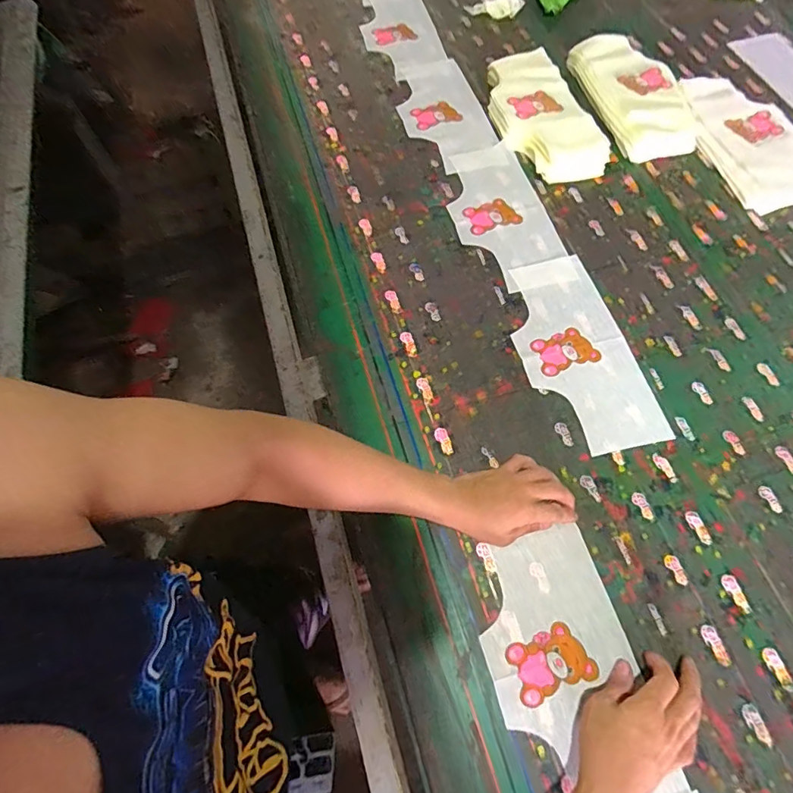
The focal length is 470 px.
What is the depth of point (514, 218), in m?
0.776
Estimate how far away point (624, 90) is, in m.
0.848
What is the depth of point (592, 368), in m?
0.666
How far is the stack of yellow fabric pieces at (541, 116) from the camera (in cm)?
84.8
